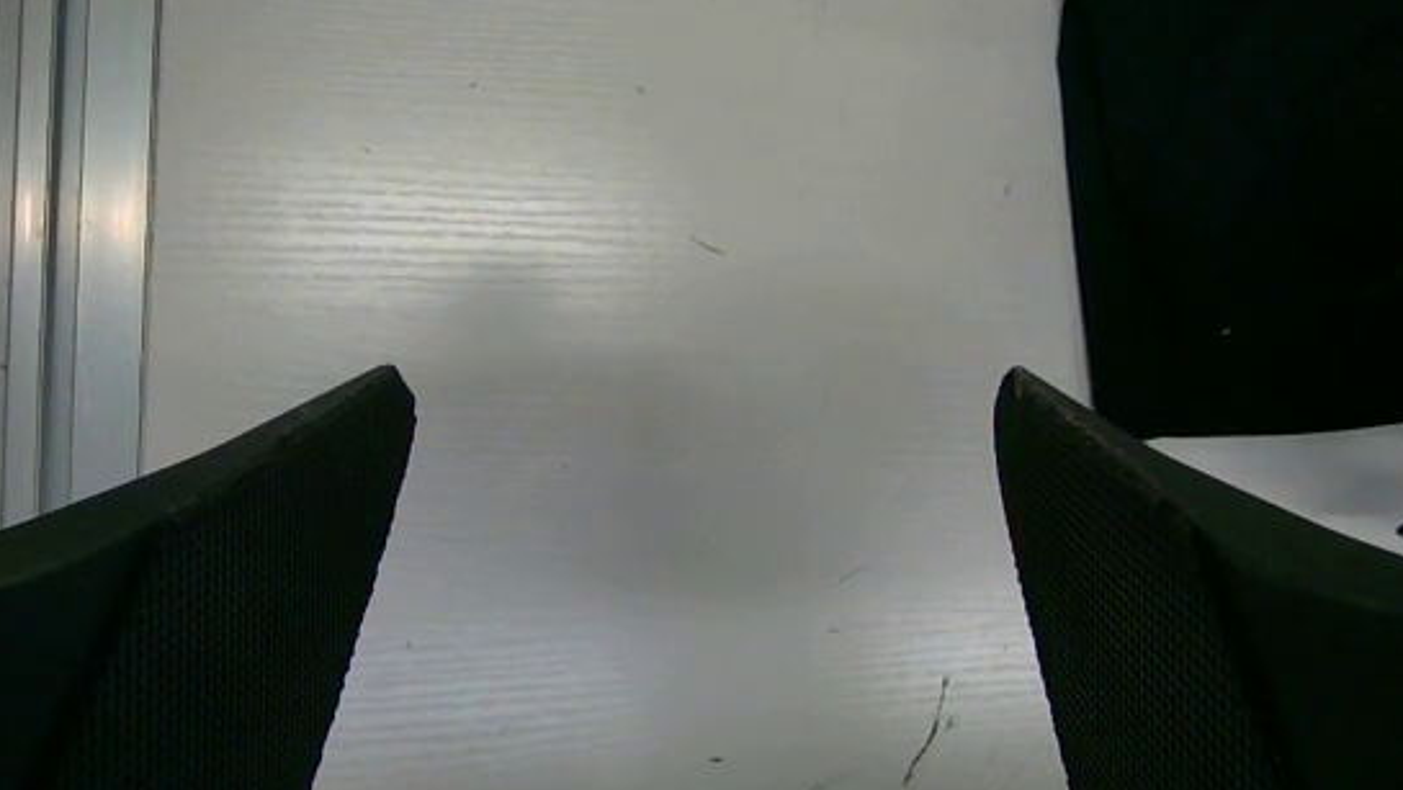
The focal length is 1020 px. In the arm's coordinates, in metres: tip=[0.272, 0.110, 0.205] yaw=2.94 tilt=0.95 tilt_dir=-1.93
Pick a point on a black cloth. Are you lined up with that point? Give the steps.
Black cloth: pixel (1283, 101)
Where the gripper would land if lowered straight down: (593, 349)
Offset right in the picture ≈ 0.270 m
Offset up in the picture ≈ 0.099 m
Picture right, in the arm's axes = (cos(yaw), sin(yaw)) = (cos(2.94), sin(2.94)) = (-0.980, 0.200)
Picture up, in the arm's axes = (-sin(yaw), cos(yaw)) = (-0.200, -0.980)
Move = offset right × picture right + offset up × picture up = 0.270 × (-0.980, 0.200) + 0.099 × (-0.200, -0.980) = (-0.284, -0.043) m
New position = tip + move = (0.272, 0.110) + (-0.284, -0.043) = (-0.012, 0.067) m
Distance to move = √((-0.284)² + (-0.043)²) = 0.287 m
Lined up (within 0.02 m)? 0.287 ≥ 0.02, so no
